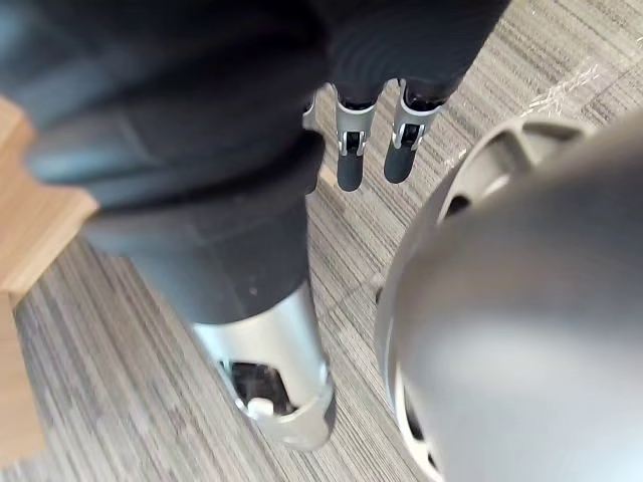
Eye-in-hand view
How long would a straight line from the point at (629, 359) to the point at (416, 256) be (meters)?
About 0.072 m

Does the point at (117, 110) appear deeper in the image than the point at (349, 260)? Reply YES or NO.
NO

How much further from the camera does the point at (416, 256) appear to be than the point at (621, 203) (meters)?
About 0.057 m

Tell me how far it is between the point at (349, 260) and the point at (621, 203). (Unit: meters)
About 0.524 m

